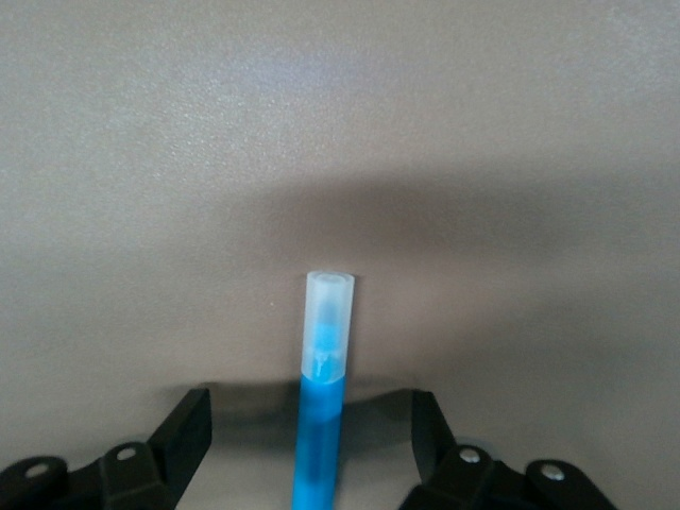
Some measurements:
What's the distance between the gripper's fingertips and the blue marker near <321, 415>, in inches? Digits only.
0.9

